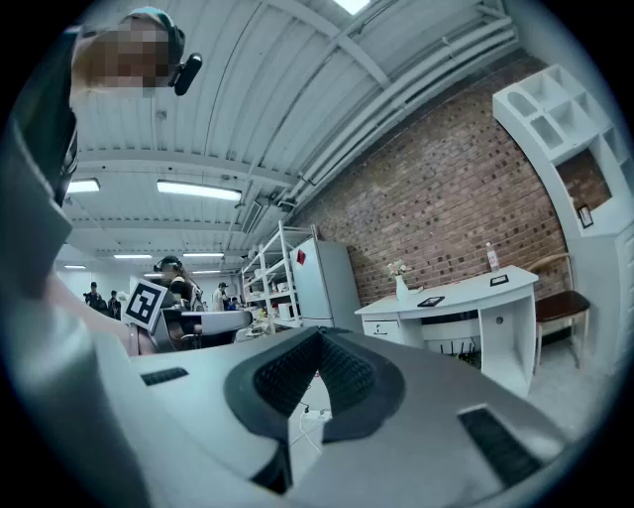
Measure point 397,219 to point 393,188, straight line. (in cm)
36.6
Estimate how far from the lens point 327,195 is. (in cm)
232.3
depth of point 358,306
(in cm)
169.5
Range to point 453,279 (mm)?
1026
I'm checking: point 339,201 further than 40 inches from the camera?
yes
